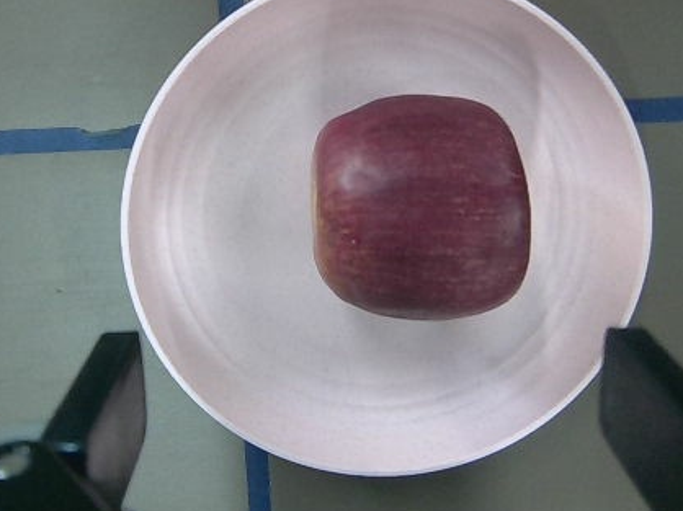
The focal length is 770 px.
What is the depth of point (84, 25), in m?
0.300
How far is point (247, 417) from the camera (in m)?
0.306
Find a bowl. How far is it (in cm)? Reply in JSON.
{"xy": [337, 387], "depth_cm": 31.8}
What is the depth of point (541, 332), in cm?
30.9
